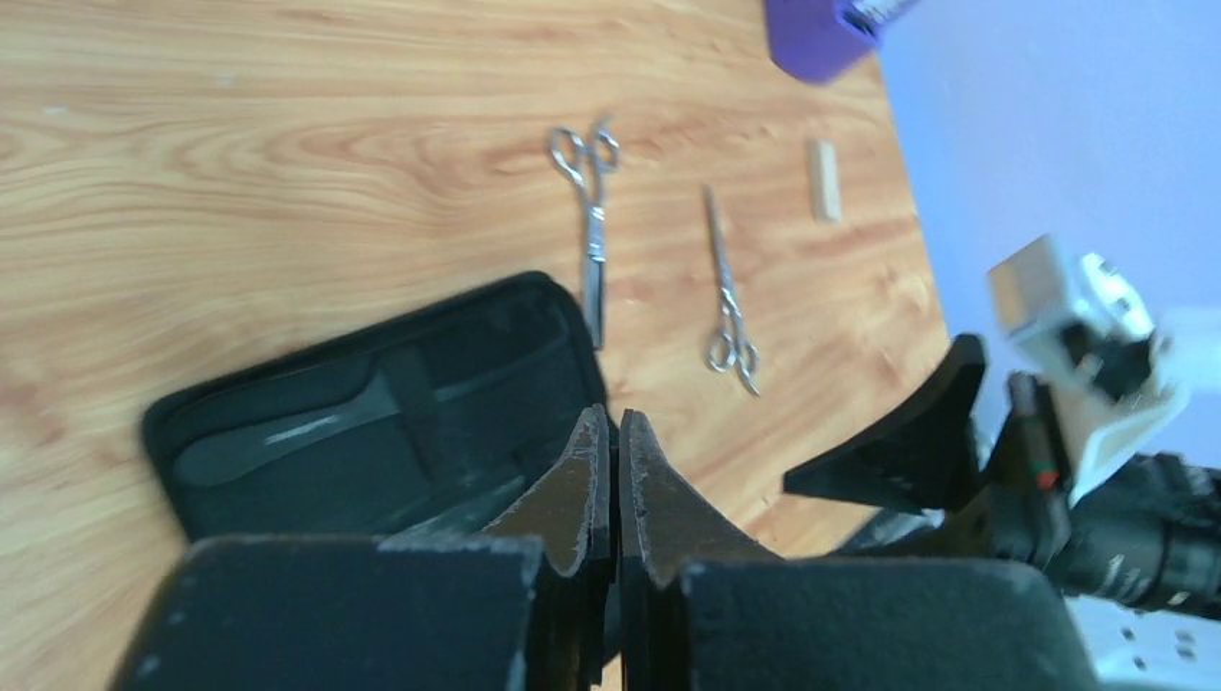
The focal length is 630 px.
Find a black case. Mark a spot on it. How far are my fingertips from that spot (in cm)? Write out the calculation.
Where the fingertips would meet: at (615, 424), depth: about 14.9 cm
Black case: at (464, 382), depth: about 33.1 cm
Ahead = object depth - fingertip depth = 33.1 - 14.9 = 18.2 cm
Right of the fingertips: about -8.2 cm
Down from the fingertips: about -0.1 cm
Total distance = sqrt(ahead^2 + right^2 + down^2) = sqrt(18.2^2 + (-8.2)^2 + (-0.1)^2) = 20.0 cm
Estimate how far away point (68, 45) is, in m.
0.250
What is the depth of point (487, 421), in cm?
33.8
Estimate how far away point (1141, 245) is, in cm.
61.8
